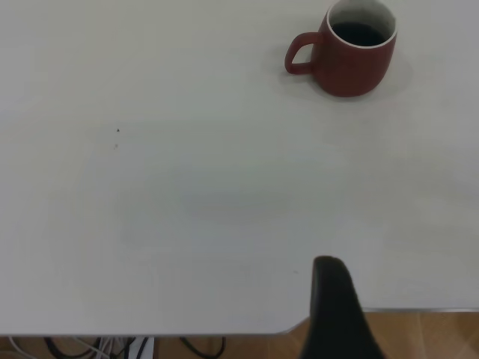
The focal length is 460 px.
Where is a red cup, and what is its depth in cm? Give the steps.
Location: (351, 52)
Endpoints: (319, 29), (388, 65)
Span in the image = √((388 - 319)² + (65 - 29)²) = 78 px
Actual span ≈ 9.1 cm
Distance from the camera = focal length × actual span / span in the image = 460 × 9.1 / 78 = 53.7 cm
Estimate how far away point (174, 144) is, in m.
0.548
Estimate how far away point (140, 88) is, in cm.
58.5
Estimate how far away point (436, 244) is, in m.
0.490
